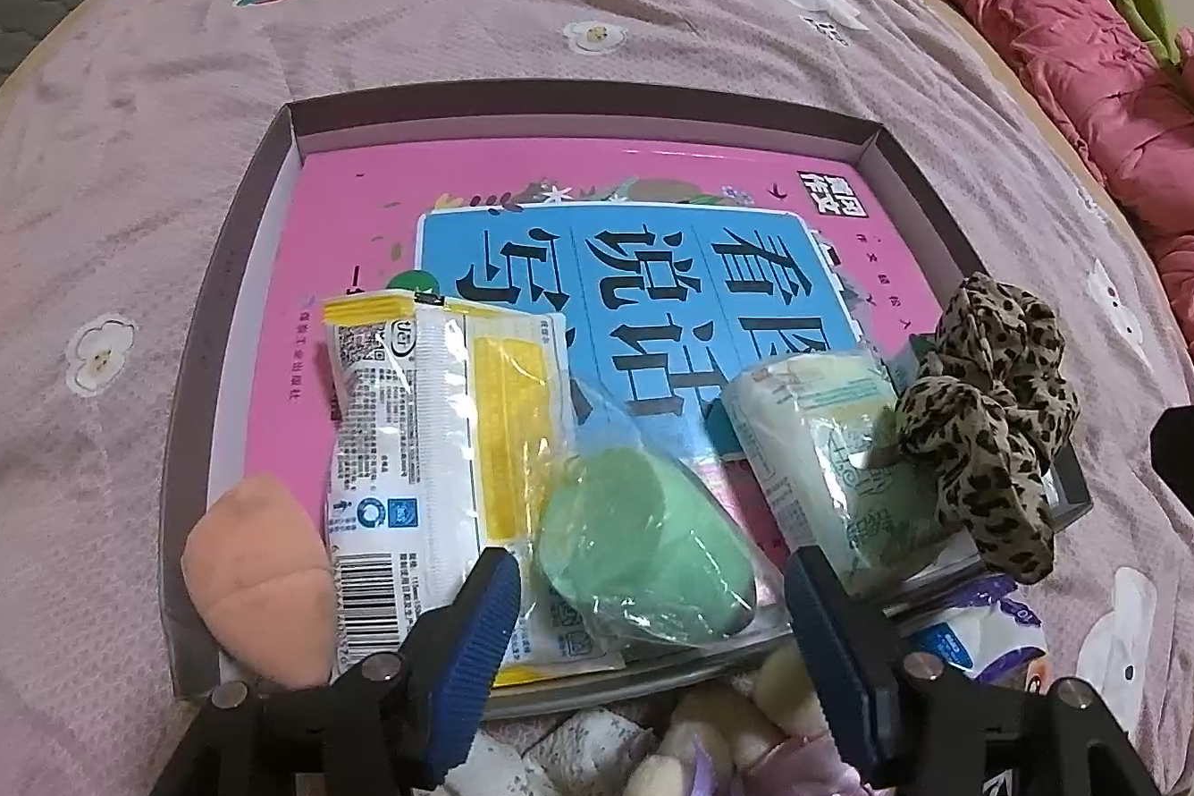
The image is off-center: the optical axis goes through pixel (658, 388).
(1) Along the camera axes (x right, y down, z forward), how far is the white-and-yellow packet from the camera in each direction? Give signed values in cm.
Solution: -6.2, 0.9, 13.5
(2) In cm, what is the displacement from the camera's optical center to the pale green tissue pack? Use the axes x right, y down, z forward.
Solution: 4.2, 0.5, 15.3
